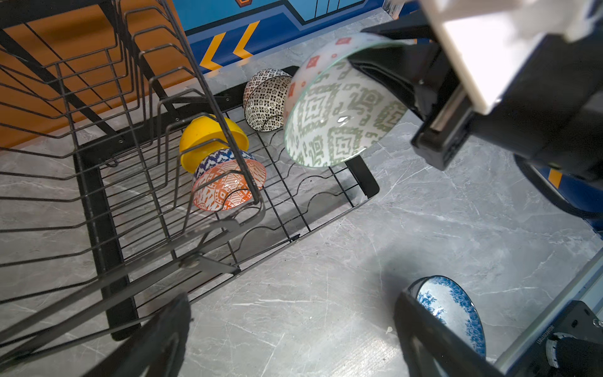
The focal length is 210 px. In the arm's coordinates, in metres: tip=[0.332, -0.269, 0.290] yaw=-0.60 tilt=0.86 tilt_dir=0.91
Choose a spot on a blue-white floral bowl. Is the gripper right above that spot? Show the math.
Blue-white floral bowl: pixel (440, 295)
Going straight down, the gripper lands at: (279, 286)
Error right in the image ≈ 0.246 m
Error up in the image ≈ -0.012 m
Image right, in the arm's axes = (cos(yaw), sin(yaw)) = (cos(-0.60), sin(-0.60)) = (0.825, -0.565)
Image up, in the arm's axes = (-sin(yaw), cos(yaw)) = (0.565, 0.825)
Move = error right · image right + error up · image up = 0.246 · (0.825, -0.565) + (-0.012) · (0.565, 0.825) = (0.196, -0.149) m
New position = tip + move = (0.332, -0.269) + (0.196, -0.149) = (0.528, -0.418) m
Distance to move = √(0.196² + (-0.149)²) = 0.246 m
Lined up (within 0.02 m)? 0.246 ≥ 0.02, so no
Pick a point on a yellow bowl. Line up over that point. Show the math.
Yellow bowl: pixel (204, 130)
Going straight down, the gripper lands at: (279, 286)
Error right in the image ≈ -0.115 m
Error up in the image ≈ 0.196 m
Image right, in the arm's axes = (cos(yaw), sin(yaw)) = (cos(-0.60), sin(-0.60)) = (0.825, -0.565)
Image up, in the arm's axes = (-sin(yaw), cos(yaw)) = (0.565, 0.825)
Move = error right · image right + error up · image up = -0.115 · (0.825, -0.565) + 0.196 · (0.565, 0.825) = (0.016, 0.227) m
New position = tip + move = (0.332, -0.269) + (0.016, 0.227) = (0.348, -0.042) m
Distance to move = √(0.016² + 0.227²) = 0.228 m
Lined up before the move (within 0.02 m)? 0.228 ≥ 0.02, so no
